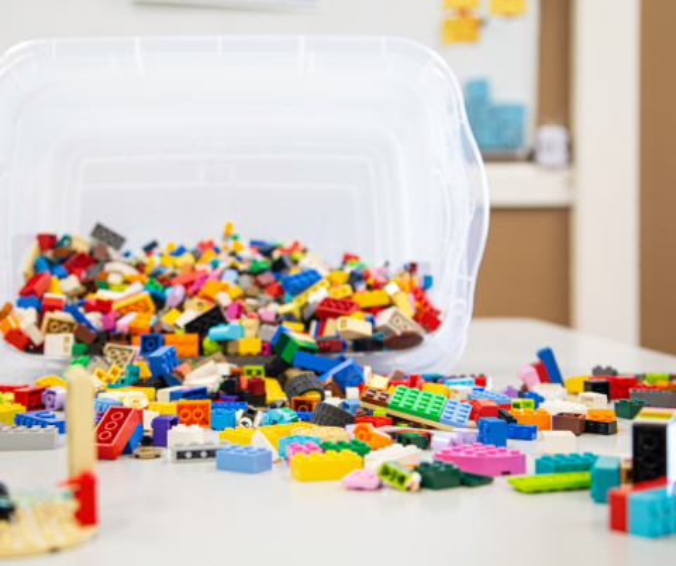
Operator: How far does the yellow lego brick seen at (324, 465) extend at its longest?
Robot: Taking its longest dimension, the yellow lego brick seen at (324, 465) measures about 3.0 cm.
Operator: Which of these two is further from the camera: the red lego brick seen at (623, 501), the white lego brick seen at (393, 456)?
Robot: Out of the red lego brick seen at (623, 501) and the white lego brick seen at (393, 456), the one further from the camera is the white lego brick.
Operator: how long the green lego baseplate seen at (552, 482) is?
Robot: Taking its longest dimension, the green lego baseplate seen at (552, 482) measures about 3.4 cm.
